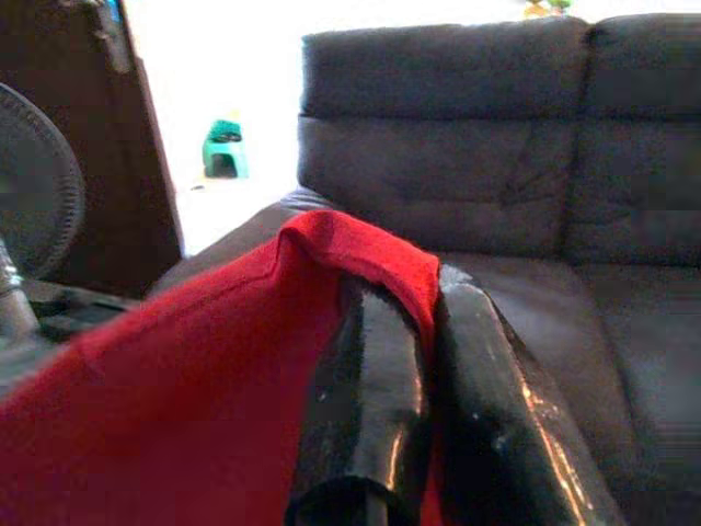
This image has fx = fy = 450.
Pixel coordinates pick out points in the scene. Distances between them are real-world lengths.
Going straight from point (566, 109) to point (415, 338) covers 106 cm.
Relative to the camera, point (139, 373) sits at a depth of 10 cm.
Of point (415, 338) and point (582, 246), the camera is farther from point (582, 246).
